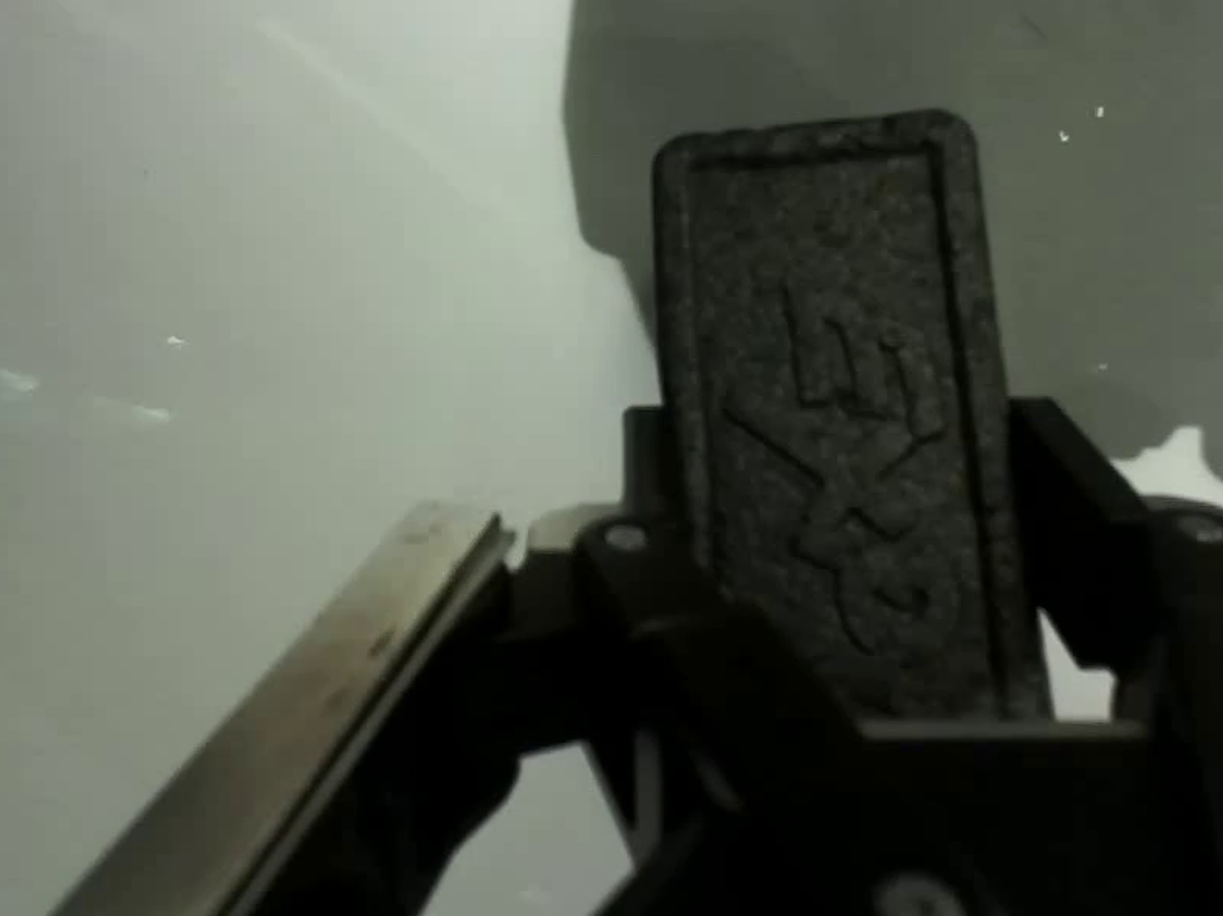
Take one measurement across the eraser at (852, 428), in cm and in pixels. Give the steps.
Actual span ≈ 4.8 cm
Opposite edges: (677, 452), (1007, 407)
Span in the image = sqrt((1007 - 677)^2 + (452 - 407)^2) = 333 px
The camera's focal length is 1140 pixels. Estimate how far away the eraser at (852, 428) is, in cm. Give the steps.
Distance = focal length * actual span / span in the image = 1140 * 4.8 / 333 = 16.4 cm
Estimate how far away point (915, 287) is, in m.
0.167
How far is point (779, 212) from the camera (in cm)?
17.0
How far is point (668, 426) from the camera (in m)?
0.154
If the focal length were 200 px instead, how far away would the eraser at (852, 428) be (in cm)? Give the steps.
Distance = focal length * actual span / span in the image = 200 * 4.8 / 333 = 2.9 cm
